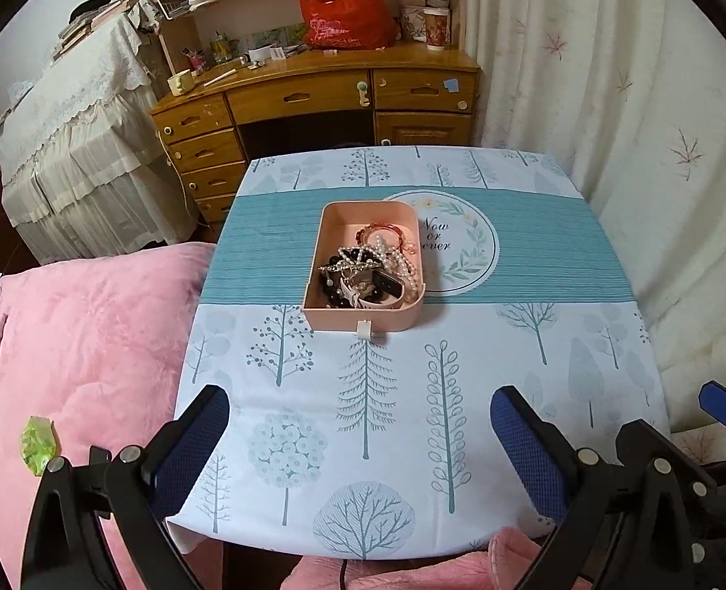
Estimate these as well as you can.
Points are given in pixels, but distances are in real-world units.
The direct distance between the spot at column 473, row 278 and the spot at column 495, row 204 works out to 16.5 centimeters.
The distance from the camera to the spot at column 579, row 518 is 4.3 centimeters.
In this image, the depth of the spot at column 162, row 135 is roughly 91.5 centimeters.
The segment joining the spot at column 162, row 135 and the spot at column 244, row 280 has a length of 99.7 centimeters.
The distance from the camera to the spot at column 244, row 280 is 41.8 centimeters.
